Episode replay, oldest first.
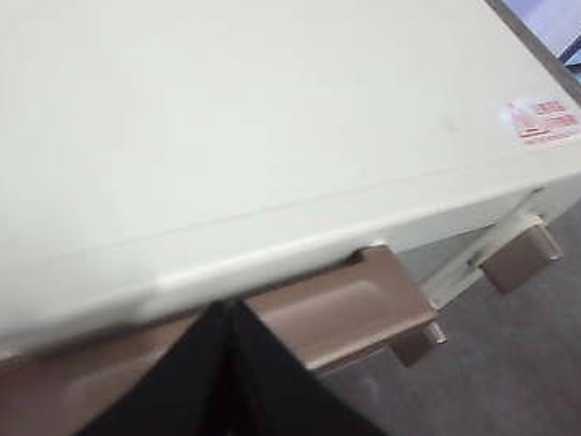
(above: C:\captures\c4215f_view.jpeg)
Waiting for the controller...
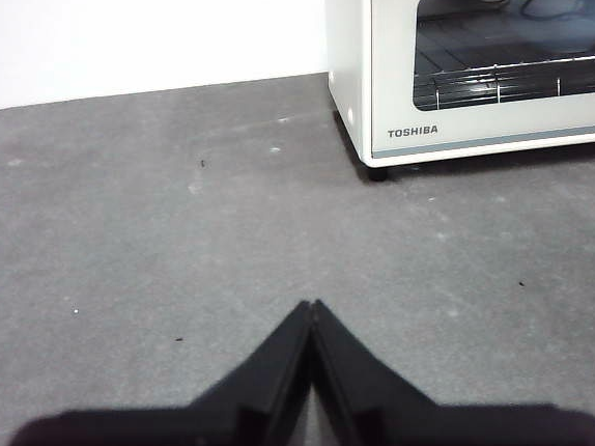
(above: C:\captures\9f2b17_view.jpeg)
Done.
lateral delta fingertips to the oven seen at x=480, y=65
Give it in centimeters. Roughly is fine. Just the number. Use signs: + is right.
13
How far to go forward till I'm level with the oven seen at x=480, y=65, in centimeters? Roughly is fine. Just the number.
28
